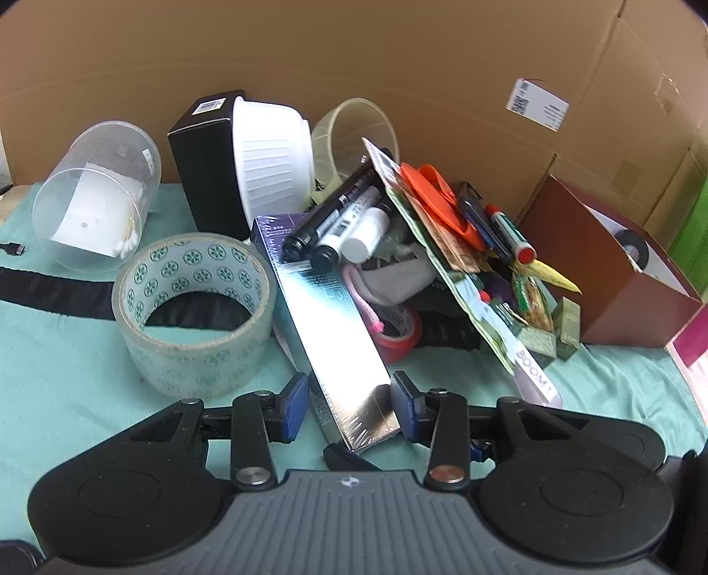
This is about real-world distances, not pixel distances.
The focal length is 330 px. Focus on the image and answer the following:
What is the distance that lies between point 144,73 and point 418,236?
0.28 meters

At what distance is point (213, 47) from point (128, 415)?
27.8 cm

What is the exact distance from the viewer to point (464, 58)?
226 mm

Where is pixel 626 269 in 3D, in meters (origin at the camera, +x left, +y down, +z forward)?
(-0.254, -0.028, 0.220)

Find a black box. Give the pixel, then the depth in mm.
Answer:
[204, 173], 186 mm

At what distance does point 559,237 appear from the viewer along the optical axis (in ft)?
1.03

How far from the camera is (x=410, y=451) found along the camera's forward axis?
0.547 feet

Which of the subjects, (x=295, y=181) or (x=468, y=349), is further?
(x=468, y=349)

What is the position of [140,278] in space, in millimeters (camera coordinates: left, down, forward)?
(117, -12, 158)

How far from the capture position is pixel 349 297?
0.598 ft

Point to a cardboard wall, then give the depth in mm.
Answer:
(354, 58), 225 mm

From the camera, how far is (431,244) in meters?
0.18

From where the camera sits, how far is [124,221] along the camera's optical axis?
0.20 meters

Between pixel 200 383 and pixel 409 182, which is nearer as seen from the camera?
pixel 200 383

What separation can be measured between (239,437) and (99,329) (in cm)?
15.5

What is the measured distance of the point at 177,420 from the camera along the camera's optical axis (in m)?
0.08

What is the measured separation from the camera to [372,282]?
8.29 inches

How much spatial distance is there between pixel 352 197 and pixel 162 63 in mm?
215

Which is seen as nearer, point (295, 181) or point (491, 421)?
point (491, 421)

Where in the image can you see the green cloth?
(67,389)

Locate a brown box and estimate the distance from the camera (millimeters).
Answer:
[611, 266], 239 millimeters

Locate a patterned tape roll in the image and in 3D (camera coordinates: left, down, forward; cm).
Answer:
[195,310], at (9.7, 0.7, 19.3)

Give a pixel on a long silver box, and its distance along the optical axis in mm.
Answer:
(328, 319), 171 mm
